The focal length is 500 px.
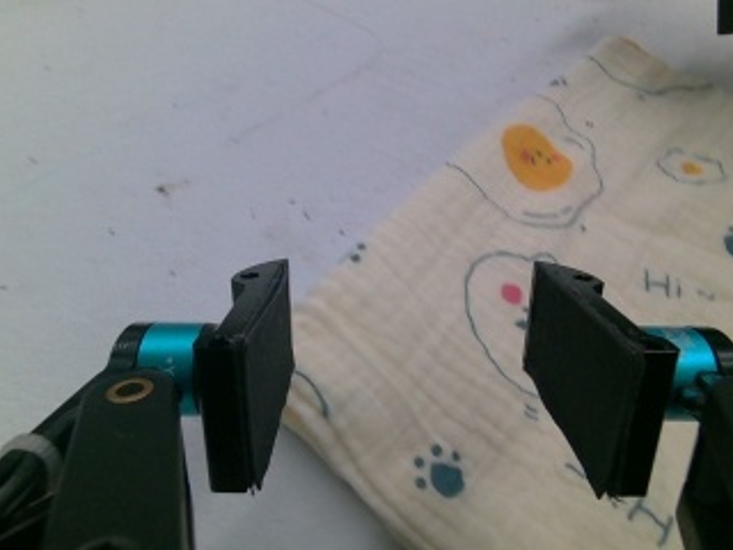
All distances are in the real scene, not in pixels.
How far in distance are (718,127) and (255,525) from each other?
0.962ft

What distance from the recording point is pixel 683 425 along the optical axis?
156 millimetres

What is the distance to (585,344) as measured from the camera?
8.1 centimetres

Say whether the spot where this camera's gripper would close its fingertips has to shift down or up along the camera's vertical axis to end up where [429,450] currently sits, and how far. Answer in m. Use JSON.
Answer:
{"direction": "down", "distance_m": 0.043}

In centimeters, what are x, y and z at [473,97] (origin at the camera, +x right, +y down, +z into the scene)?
(5.6, -9.3, 26.2)

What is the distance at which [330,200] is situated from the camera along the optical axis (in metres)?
0.204

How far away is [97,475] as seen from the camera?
53 mm

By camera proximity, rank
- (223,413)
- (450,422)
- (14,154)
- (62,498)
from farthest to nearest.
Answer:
1. (14,154)
2. (450,422)
3. (223,413)
4. (62,498)

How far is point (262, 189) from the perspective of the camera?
20.5cm

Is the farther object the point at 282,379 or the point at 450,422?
the point at 450,422

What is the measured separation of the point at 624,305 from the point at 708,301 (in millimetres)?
36

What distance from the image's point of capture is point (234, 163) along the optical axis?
8.37 inches

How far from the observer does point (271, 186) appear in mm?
206

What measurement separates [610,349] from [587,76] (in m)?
0.241

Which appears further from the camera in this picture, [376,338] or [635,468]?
[376,338]

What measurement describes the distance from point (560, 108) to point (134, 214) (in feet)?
0.665

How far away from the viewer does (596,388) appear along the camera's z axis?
0.078 meters

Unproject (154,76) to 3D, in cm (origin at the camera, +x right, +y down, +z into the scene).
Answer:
(-10.7, -10.0, 24.8)

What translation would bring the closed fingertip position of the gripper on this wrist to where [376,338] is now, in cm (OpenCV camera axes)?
(-0.5, 1.3, 4.6)

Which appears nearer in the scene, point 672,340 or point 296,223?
point 672,340

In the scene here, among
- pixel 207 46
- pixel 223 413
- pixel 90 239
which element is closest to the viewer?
pixel 223 413

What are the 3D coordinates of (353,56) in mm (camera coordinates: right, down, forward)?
(-7, -122, 276)

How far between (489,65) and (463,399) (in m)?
0.207

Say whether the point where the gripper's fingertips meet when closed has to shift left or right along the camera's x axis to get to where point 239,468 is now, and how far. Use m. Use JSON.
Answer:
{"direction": "left", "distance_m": 0.028}

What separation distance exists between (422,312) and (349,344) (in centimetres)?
3.0

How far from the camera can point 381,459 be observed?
141 mm

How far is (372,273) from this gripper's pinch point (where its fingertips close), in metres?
0.057
